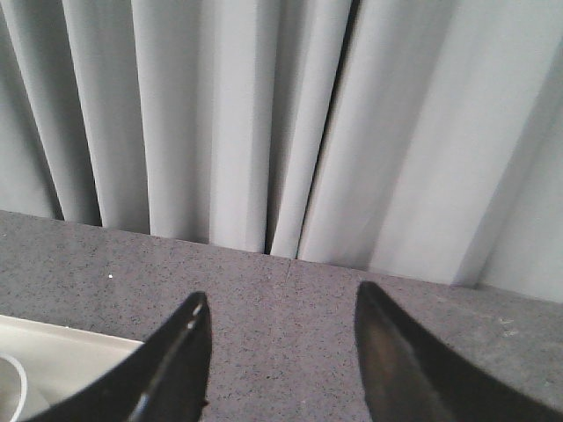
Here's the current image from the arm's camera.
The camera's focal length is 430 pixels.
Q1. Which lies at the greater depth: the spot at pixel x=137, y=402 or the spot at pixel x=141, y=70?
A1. spot at pixel x=141, y=70

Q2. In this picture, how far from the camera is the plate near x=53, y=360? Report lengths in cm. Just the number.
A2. 49.0

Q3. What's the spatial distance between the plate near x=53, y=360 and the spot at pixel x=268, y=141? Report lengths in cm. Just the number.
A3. 36.5

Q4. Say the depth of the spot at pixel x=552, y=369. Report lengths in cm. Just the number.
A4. 54.0

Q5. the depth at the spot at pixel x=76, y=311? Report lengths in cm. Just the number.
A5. 55.5

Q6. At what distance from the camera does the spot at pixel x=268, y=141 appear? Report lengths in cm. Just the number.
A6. 58.3

